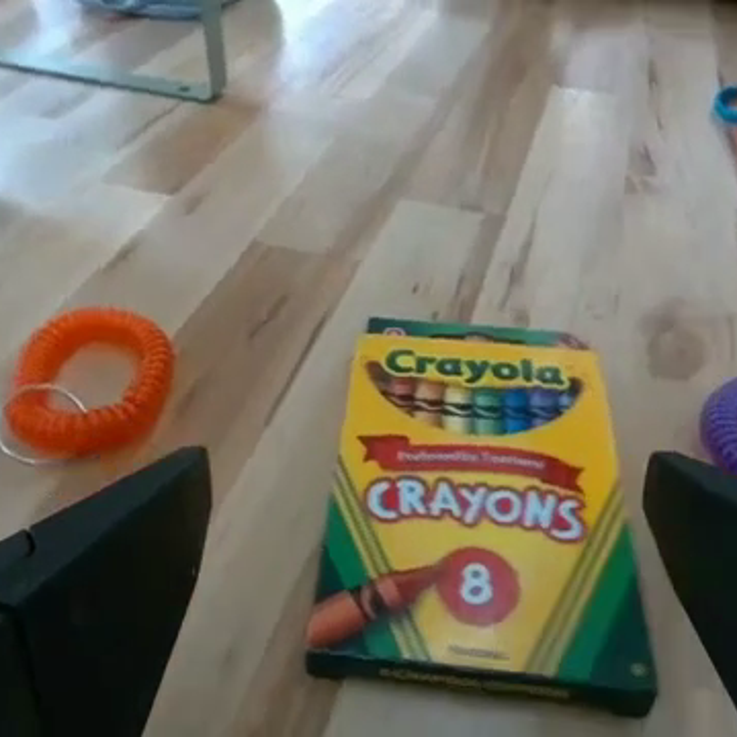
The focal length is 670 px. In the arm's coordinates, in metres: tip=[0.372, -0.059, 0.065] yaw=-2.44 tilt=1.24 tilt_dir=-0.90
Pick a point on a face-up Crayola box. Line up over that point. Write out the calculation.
Face-up Crayola box: at (478, 590)
Spot straight below the gripper: (395, 624)
Offset right in the picture ~ 0.018 m
Offset up in the picture ~ 0.007 m
Picture right, in the arm's axes = (cos(yaw), sin(yaw)) = (cos(-2.44), sin(-2.44)) = (-0.764, -0.645)
Picture up, in the arm's axes = (-sin(yaw), cos(yaw)) = (0.645, -0.764)
Move = offset right * picture right + offset up * picture up = 0.018 * (-0.764, -0.645) + 0.007 * (0.645, -0.764) = (-0.009, -0.017) m
Target = tip + move = (0.372, -0.059) + (-0.009, -0.017) = (0.363, -0.076) m
Length of the move = sqrt((-0.009)**2 + (-0.017)**2) = 0.019 m
Lined up to begin with (within 0.02 m)? 0.019 < 0.02, so yes
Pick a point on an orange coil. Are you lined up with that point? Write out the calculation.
Orange coil: at (68, 432)
Spot straight below the gripper: (395, 624)
Offset right in the picture ~ -0.084 m
Offset up in the picture ~ 0.051 m
Picture right, in the arm's axes = (cos(yaw), sin(yaw)) = (cos(-2.44), sin(-2.44)) = (-0.764, -0.645)
Picture up, in the arm's axes = (-sin(yaw), cos(yaw)) = (0.645, -0.764)
Move = offset right * picture right + offset up * picture up = -0.084 * (-0.764, -0.645) + 0.051 * (0.645, -0.764) = (0.097, 0.015) m
Target = tip + move = (0.372, -0.059) + (0.097, 0.015) = (0.469, -0.044) m
Length of the move = sqrt(0.097**2 + 0.015**2) = 0.098 m
Lined up (within 0.02 m)? 0.098 >= 0.02, so no
